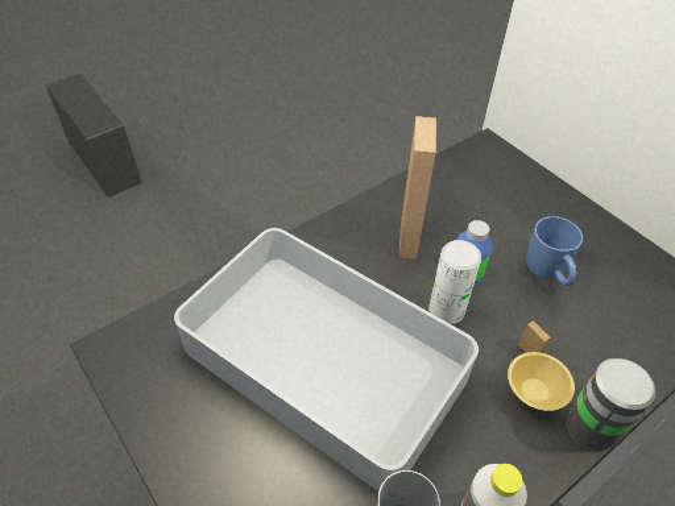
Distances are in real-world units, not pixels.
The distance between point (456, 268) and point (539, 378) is 19.7 centimetres.
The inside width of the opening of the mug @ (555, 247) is 6.7 centimetres.
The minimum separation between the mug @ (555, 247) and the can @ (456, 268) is 13.4 centimetres.
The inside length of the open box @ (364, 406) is 34.8 centimetres.
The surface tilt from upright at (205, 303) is 0 deg.
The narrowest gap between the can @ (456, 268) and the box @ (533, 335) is 8.5 centimetres.
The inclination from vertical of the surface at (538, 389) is 89 deg.
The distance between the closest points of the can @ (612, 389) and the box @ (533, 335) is 7.7 centimetres.
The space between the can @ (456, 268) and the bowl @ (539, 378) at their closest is 9.9 centimetres.
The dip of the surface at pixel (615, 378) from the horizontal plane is 0 deg.
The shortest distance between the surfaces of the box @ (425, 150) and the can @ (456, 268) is 8.1 centimetres.
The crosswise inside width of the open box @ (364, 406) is 20.6 centimetres.
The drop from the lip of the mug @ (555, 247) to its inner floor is 6.4 centimetres.
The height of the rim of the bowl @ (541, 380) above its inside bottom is 2.8 centimetres.
